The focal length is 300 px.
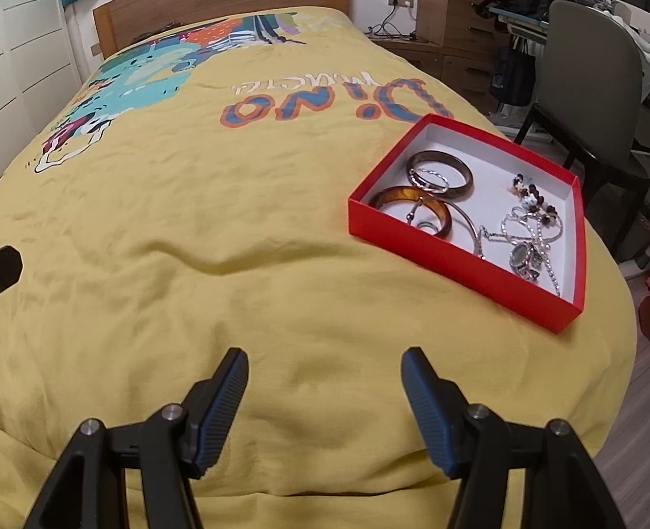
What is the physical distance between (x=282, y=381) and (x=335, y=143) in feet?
0.909

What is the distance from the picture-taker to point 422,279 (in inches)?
8.38

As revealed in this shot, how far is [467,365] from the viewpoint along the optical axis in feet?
0.570

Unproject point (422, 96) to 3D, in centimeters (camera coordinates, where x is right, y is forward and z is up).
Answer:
(17.1, 45.2, 29.7)

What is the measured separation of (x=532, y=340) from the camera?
17.8 centimetres

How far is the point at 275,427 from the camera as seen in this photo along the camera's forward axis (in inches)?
6.15

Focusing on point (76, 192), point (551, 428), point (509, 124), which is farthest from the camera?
point (509, 124)

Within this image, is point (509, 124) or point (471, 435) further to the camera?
point (509, 124)

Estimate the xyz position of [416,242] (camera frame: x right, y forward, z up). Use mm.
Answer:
(67, 213, 16)

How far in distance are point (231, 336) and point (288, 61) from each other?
74.3 cm

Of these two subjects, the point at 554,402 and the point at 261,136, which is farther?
the point at 261,136

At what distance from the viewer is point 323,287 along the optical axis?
0.702ft

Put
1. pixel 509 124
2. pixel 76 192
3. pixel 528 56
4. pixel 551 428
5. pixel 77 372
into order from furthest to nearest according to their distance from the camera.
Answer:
pixel 509 124 → pixel 528 56 → pixel 76 192 → pixel 77 372 → pixel 551 428

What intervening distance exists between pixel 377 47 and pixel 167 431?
1.121 metres

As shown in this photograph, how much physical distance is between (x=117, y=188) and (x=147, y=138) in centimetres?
13.1

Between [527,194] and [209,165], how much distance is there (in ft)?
1.176

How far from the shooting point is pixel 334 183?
0.289 meters

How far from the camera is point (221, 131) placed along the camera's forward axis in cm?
37.1

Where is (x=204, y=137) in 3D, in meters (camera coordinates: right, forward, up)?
(-0.166, 0.364, 0.175)

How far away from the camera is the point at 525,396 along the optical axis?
0.515ft

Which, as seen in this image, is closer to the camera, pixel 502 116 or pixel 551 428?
pixel 551 428

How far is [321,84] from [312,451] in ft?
1.793

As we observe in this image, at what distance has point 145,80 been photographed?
2.299ft
